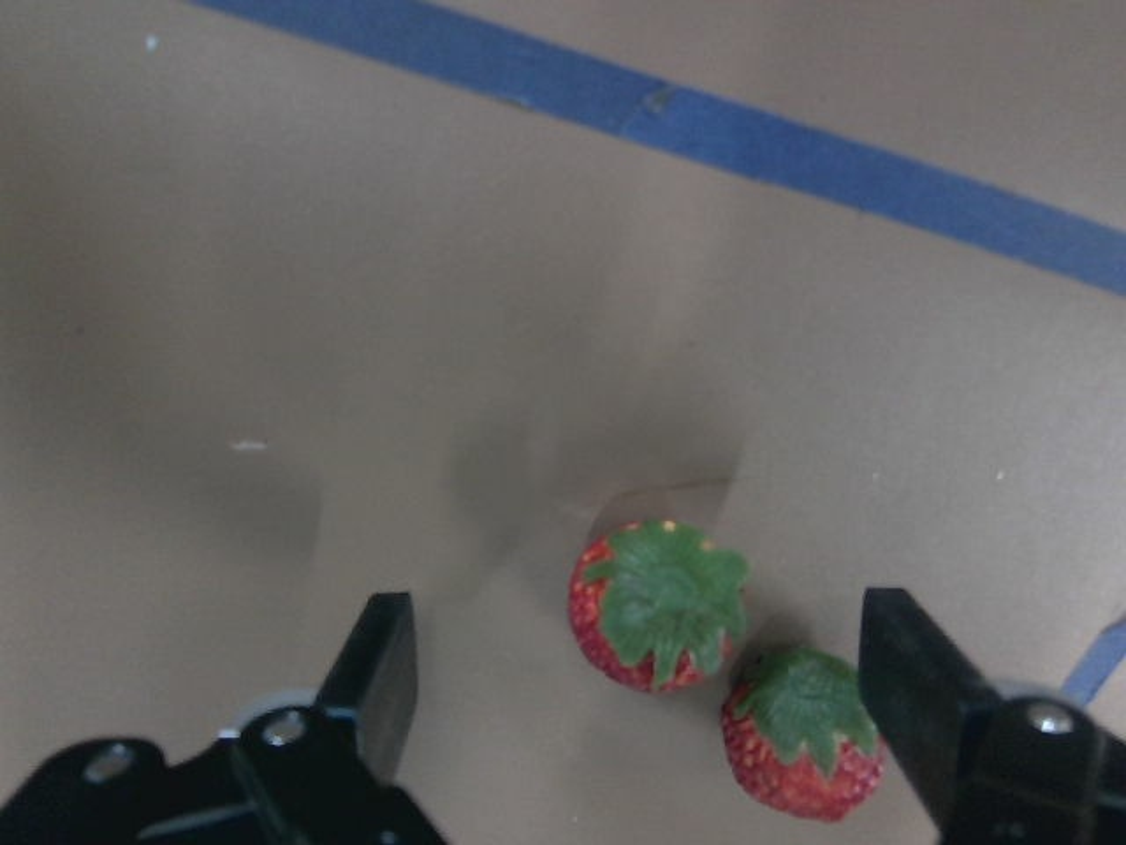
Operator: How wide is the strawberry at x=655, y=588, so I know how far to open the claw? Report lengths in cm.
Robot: 3.0 cm
